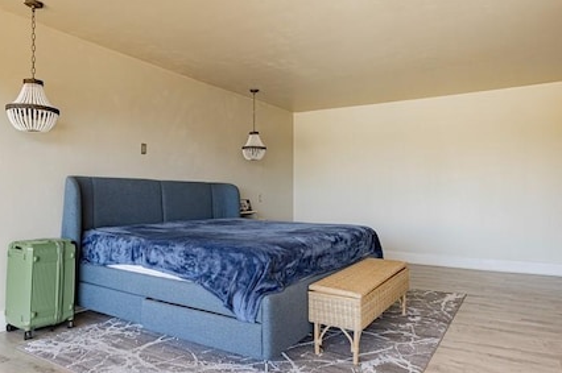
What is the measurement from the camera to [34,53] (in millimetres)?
3542

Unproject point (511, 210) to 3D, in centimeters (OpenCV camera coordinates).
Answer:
(336, 35, 557)

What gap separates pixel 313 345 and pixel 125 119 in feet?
10.2

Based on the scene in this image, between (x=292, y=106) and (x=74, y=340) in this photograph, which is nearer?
(x=74, y=340)

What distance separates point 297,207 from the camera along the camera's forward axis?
7432mm

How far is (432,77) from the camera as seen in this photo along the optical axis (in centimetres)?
504

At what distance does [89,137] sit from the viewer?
13.0 feet

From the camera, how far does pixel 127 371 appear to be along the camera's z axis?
99.2 inches

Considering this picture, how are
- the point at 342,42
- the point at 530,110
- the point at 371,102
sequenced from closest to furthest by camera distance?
the point at 342,42 → the point at 530,110 → the point at 371,102

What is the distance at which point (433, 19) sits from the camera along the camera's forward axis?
3317mm

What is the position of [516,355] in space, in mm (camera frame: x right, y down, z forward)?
(1680, 1204, 2712)

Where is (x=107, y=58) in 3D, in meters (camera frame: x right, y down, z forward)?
(-1.83, -1.35, 4.15)

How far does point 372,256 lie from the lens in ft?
13.1

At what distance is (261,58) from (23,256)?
9.80 ft

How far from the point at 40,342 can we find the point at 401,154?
5455 millimetres

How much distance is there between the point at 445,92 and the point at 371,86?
1265 mm

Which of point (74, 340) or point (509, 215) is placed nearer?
point (74, 340)

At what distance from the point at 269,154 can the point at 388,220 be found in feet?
7.68

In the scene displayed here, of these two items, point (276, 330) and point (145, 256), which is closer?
point (276, 330)

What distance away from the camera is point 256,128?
6472 millimetres

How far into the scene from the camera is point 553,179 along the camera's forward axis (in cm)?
530

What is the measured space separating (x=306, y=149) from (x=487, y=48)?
3850 millimetres

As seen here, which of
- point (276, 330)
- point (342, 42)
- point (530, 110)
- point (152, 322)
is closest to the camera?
point (276, 330)
